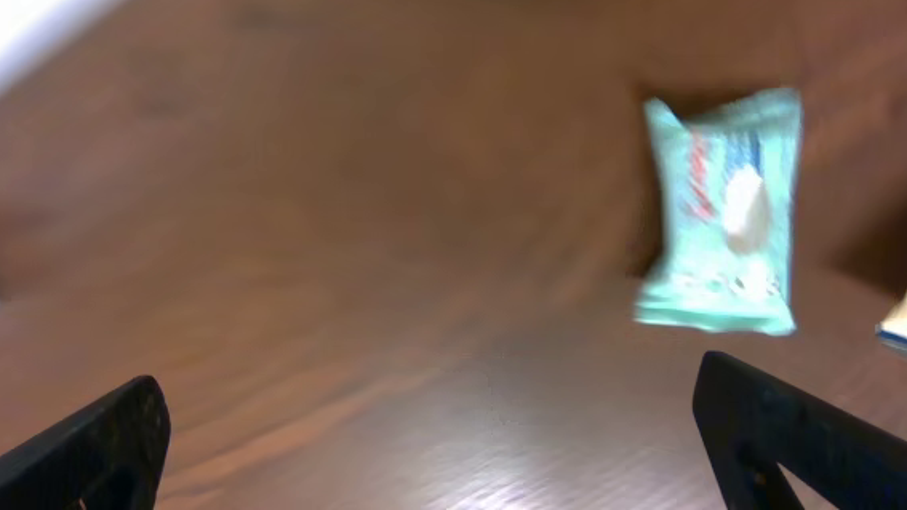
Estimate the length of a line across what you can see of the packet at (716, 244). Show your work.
Actual size ≈ 12.6 cm
Opposite edges: (714, 331), (721, 107)
Size in the image = √((721 − 714)² + (331 − 107)²) = 224 px
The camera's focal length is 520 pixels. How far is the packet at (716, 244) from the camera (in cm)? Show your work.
Distance = focal length × actual size / size in the image = 520 × 12.6 / 224 = 29.2 cm
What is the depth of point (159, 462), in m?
0.094
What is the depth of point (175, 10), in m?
0.358
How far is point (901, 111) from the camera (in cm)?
27.5
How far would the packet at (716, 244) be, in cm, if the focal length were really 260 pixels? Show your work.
Distance = focal length × actual size / size in the image = 260 × 12.6 / 224 = 14.6 cm
